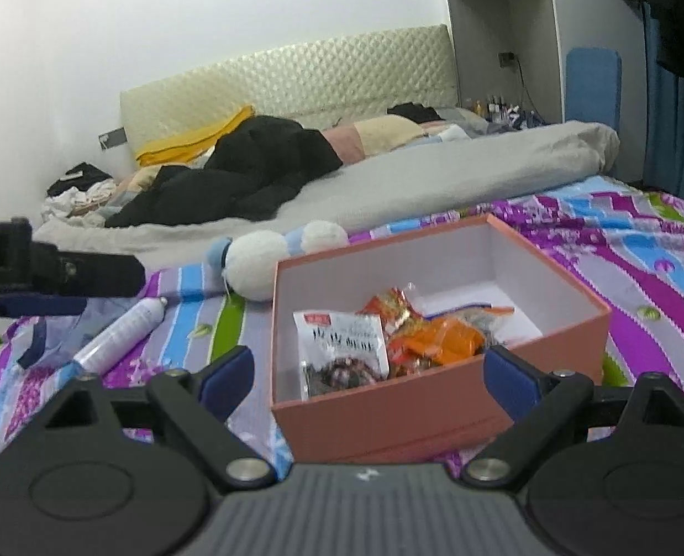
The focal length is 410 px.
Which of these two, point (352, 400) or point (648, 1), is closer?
point (352, 400)

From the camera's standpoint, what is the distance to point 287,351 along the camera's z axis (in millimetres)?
495

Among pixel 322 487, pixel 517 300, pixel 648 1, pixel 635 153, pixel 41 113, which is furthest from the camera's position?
pixel 635 153

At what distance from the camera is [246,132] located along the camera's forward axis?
1136 mm

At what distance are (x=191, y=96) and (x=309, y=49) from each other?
0.659 metres

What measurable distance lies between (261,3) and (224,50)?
0.326 m

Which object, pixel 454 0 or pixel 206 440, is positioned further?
pixel 454 0

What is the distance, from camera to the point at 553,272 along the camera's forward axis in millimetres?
448

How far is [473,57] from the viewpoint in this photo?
6.596ft

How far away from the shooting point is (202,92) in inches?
74.14

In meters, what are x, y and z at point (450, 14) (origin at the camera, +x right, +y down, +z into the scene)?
(0.583, -1.462, 1.884)

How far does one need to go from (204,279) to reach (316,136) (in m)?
0.546

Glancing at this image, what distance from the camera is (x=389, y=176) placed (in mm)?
1017

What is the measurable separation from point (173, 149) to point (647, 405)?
82.43 inches

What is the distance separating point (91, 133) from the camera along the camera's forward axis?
1.952 metres

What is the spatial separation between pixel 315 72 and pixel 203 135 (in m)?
0.657

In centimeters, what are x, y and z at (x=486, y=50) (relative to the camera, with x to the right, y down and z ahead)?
(82.0, -131.0, 199.4)

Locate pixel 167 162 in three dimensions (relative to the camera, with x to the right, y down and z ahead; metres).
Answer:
(-0.875, -0.560, 1.847)

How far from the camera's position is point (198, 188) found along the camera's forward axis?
0.990 m

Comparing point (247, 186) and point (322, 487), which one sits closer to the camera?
point (322, 487)

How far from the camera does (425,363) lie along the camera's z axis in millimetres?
456

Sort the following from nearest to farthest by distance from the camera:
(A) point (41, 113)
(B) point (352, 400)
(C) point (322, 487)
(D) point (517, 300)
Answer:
1. (C) point (322, 487)
2. (B) point (352, 400)
3. (D) point (517, 300)
4. (A) point (41, 113)
